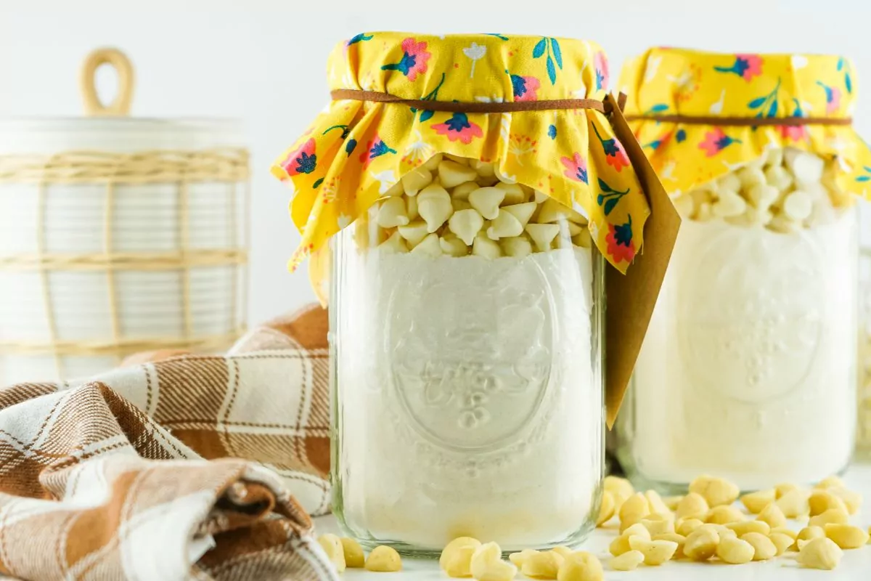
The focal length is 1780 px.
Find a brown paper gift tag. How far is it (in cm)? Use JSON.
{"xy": [639, 273], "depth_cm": 62.1}
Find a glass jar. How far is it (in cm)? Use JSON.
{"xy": [465, 285], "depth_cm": 58.2}
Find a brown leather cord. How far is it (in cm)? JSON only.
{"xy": [476, 104], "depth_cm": 57.7}
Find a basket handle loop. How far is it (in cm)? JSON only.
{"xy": [122, 83], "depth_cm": 87.3}
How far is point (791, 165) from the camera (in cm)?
67.1
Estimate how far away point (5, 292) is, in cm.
84.5
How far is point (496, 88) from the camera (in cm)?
57.6
